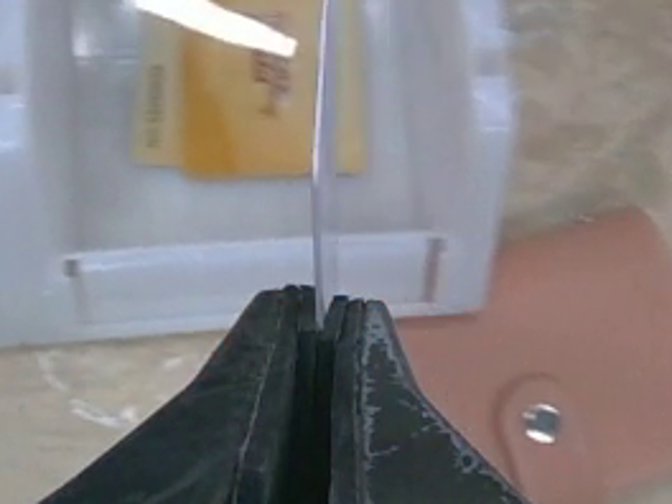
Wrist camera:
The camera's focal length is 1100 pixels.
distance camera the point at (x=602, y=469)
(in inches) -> Depth: 12.1 in.
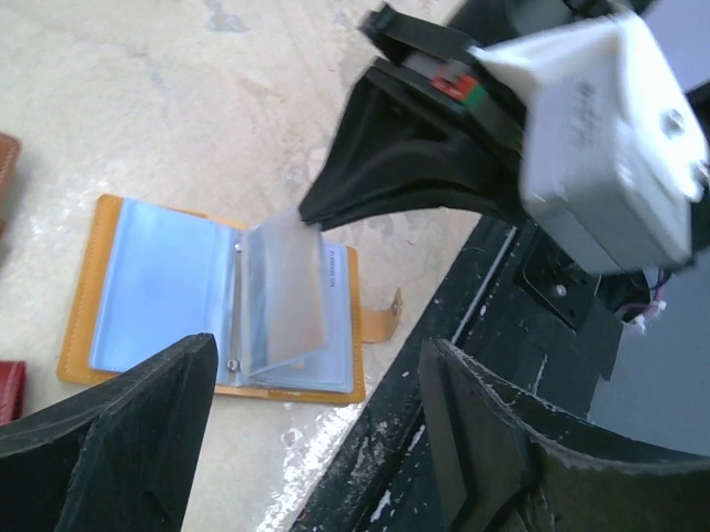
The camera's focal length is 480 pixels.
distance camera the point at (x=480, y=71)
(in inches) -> Depth: 5.9 in.
